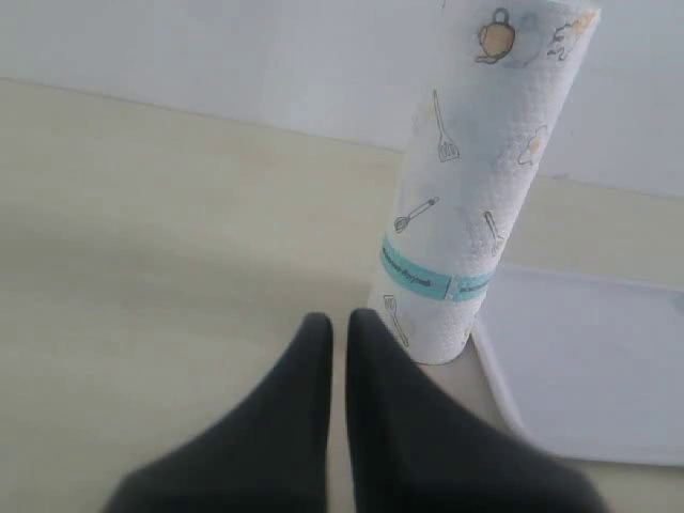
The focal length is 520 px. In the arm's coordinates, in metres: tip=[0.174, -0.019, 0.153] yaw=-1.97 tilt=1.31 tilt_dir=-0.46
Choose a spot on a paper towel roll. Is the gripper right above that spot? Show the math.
Paper towel roll: pixel (507, 58)
Going straight down, the gripper lands: below the picture
Offset right in the picture: about 0.077 m
Offset up in the picture: about 0.185 m
Picture right, in the arm's axes = (cos(yaw), sin(yaw)) = (cos(-1.97), sin(-1.97)) = (-0.389, -0.921)
Picture up, in the arm's axes = (-sin(yaw), cos(yaw)) = (0.921, -0.389)
Move = offset right * picture right + offset up * picture up = 0.077 * (-0.389, -0.921) + 0.185 * (0.921, -0.389) = (0.140, -0.143) m
Target = tip + move = (0.174, -0.019) + (0.140, -0.143) = (0.314, -0.162) m
Length of the move = sqrt(0.140^2 + (-0.143)^2) = 0.200 m
Lined up (within 0.02 m)? 0.200 >= 0.02, so no
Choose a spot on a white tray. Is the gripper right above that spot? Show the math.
White tray: pixel (580, 353)
Going straight down, the gripper lands: below the picture
Offset right in the picture: about 0.229 m
Offset up in the picture: about 0.202 m
Picture right, in the arm's axes = (cos(yaw), sin(yaw)) = (cos(-1.97), sin(-1.97)) = (-0.389, -0.921)
Picture up, in the arm's axes = (-sin(yaw), cos(yaw)) = (0.921, -0.389)
Move = offset right * picture right + offset up * picture up = 0.229 * (-0.389, -0.921) + 0.202 * (0.921, -0.389) = (0.097, -0.289) m
Target = tip + move = (0.174, -0.019) + (0.097, -0.289) = (0.271, -0.308) m
Length of the move = sqrt(0.097^2 + (-0.289)^2) = 0.305 m
Lined up (within 0.02 m)? 0.305 >= 0.02, so no
